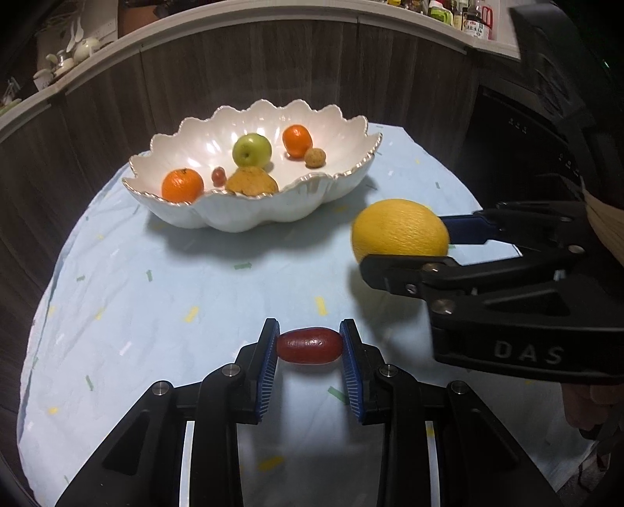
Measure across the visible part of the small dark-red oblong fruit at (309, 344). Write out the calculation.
Physical span ~ 1.8 cm
Endpoints: (309, 327), (309, 364)
Apparent span = 364 - 327 = 37 px
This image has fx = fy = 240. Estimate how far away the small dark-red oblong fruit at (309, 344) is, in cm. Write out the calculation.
Distance = focal length * physical span / apparent span = 240 * 1.8 / 37 = 11.7 cm
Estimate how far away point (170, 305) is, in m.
0.162
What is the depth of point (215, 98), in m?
0.505
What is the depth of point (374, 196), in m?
0.253
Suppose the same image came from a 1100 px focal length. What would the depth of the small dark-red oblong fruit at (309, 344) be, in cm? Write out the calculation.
Distance = focal length * physical span / apparent span = 1100 * 1.8 / 37 = 53.5 cm
